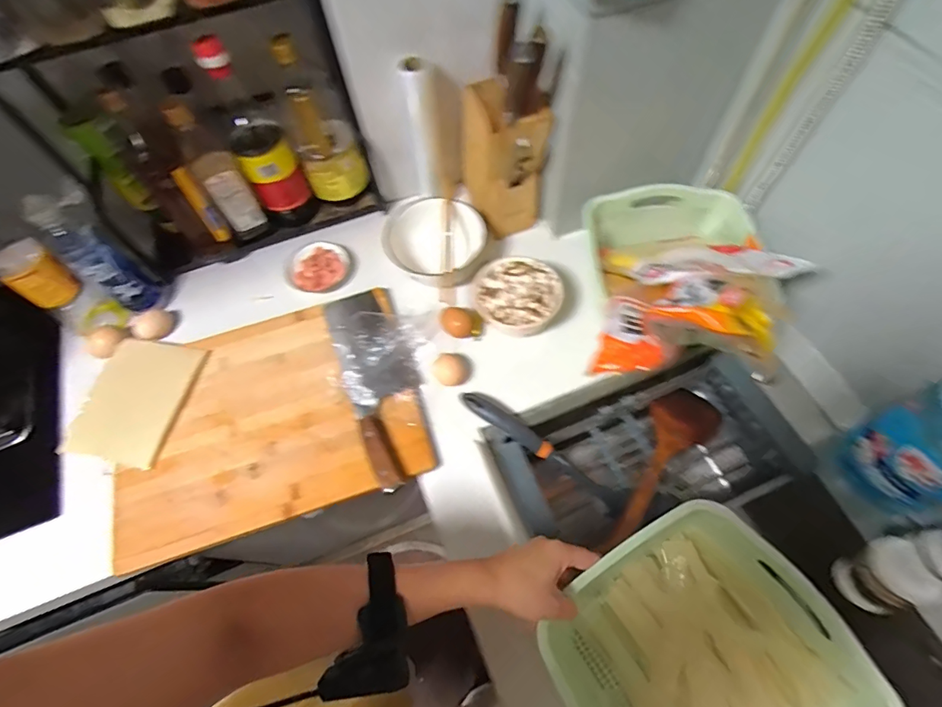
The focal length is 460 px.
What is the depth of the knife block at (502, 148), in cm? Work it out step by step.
Edges: (499, 77), (499, 237)
Actual span ≈ 25.0 cm
Span in the image = 237 - 77 = 160 px
Depth = focal length × actual span / span in the image = 460 × 25.0 / 160 = 71.9 cm
